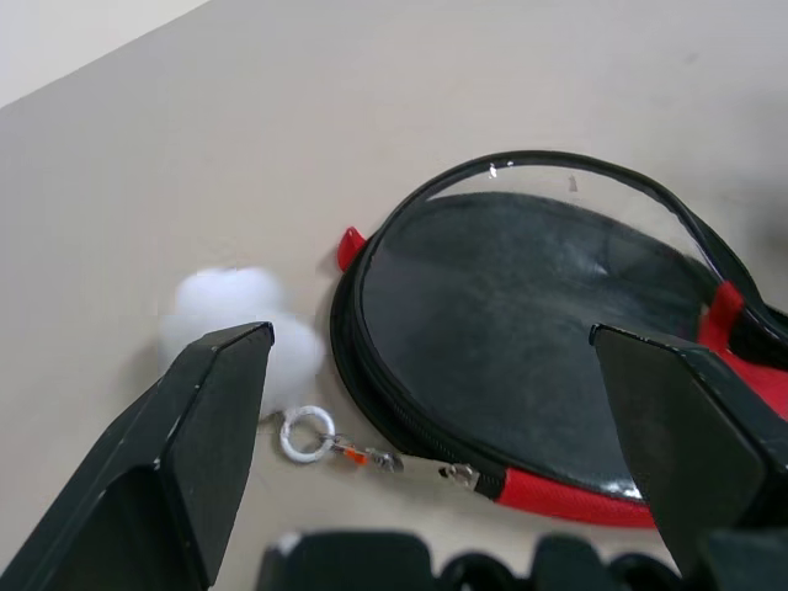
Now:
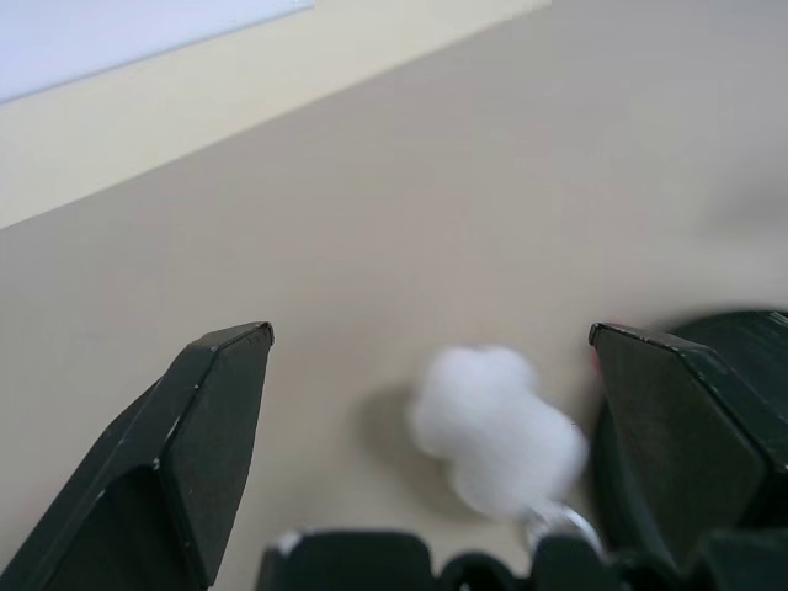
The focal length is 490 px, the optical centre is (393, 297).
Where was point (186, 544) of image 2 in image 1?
on the gripper
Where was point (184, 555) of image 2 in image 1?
on the gripper
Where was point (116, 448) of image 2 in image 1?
on the gripper
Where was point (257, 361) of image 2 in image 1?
on the gripper
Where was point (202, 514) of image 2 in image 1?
on the gripper
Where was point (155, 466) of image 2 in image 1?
on the gripper
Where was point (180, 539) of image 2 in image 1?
on the gripper
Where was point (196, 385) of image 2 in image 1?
on the gripper
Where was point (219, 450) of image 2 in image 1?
on the gripper
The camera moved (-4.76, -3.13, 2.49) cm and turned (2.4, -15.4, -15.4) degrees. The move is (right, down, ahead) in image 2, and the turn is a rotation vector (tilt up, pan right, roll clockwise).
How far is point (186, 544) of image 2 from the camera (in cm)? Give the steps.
Match in image 1: it moves with the camera, so can't triangulate
Estimated depth: about 6.4 cm
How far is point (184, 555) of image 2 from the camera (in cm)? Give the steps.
Match in image 1: it moves with the camera, so can't triangulate
Estimated depth: about 6.4 cm
